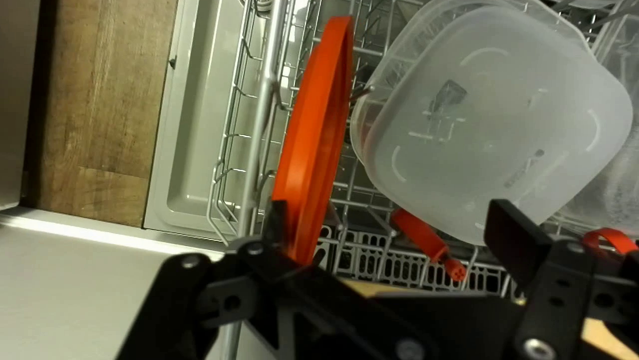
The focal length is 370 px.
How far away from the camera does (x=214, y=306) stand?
112 mm

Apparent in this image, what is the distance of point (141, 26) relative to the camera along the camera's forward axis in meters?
0.775

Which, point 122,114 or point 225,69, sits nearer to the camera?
point 225,69

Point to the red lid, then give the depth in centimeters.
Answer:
(314, 144), 18.6 centimeters

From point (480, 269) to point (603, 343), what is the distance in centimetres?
13.9

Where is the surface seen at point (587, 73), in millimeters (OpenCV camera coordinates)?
(154, -62, 213)

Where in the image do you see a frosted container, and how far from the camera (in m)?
(499, 115), 0.228 m

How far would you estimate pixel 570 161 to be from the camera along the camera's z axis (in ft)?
0.757

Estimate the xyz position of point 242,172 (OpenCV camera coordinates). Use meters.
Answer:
(-0.141, -0.014, 0.653)

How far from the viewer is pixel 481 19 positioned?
8.32 inches

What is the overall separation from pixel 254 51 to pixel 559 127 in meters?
0.522

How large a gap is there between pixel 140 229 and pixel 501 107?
2.584 feet

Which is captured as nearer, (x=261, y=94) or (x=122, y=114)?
(x=261, y=94)

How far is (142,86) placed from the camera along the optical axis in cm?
78.7

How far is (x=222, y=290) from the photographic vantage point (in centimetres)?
11.1

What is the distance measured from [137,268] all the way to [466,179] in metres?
0.624

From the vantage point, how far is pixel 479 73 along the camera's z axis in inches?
8.65

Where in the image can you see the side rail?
[262, 119]

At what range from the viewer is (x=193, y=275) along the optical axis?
10.1 cm
